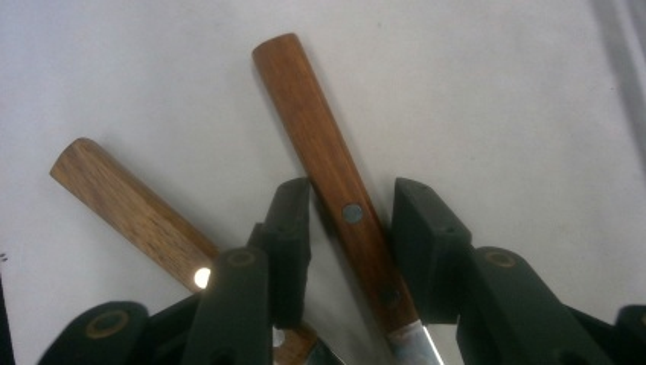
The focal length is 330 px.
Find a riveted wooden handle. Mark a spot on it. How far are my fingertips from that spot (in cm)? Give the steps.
Where the fingertips would meet: pixel (348, 201), depth ≈ 11.2 cm
Riveted wooden handle: pixel (284, 66), depth ≈ 9.0 cm
Forward = object depth - fingertip depth = 9.0 - 11.2 = -2.2 cm
Right of the fingertips ≈ -1.9 cm
Down from the fingertips ≈ -3.8 cm
Straight-line distance = sqrt(forward^2 + right^2 + down^2) = sqrt((-2.2)^2 + (-1.9)^2 + (-3.8)^2) = 4.8 cm
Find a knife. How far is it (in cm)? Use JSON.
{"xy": [89, 172], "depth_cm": 10.1}
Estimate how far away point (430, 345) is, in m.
0.092
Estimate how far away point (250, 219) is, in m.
0.112
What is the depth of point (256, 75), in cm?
11.4
